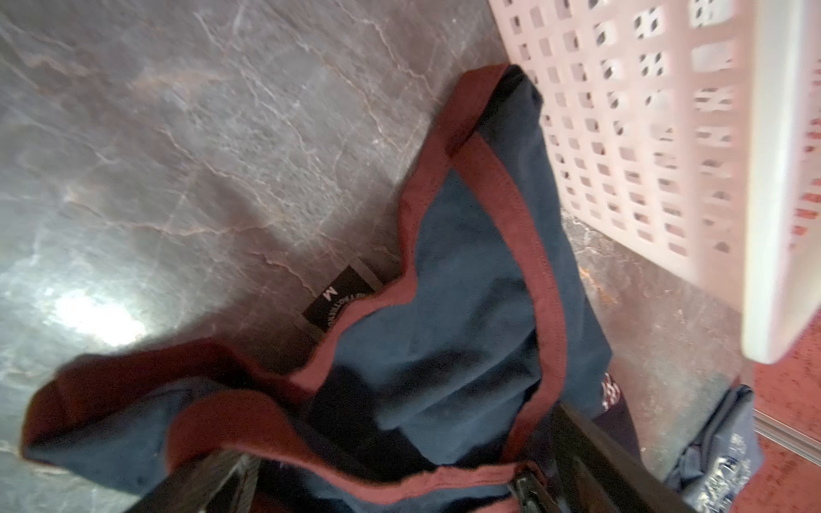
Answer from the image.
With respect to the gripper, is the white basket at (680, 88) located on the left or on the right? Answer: right
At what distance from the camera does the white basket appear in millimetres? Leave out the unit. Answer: 79
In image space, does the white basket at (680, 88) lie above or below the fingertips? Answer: above
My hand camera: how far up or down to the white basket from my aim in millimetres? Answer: 90 up
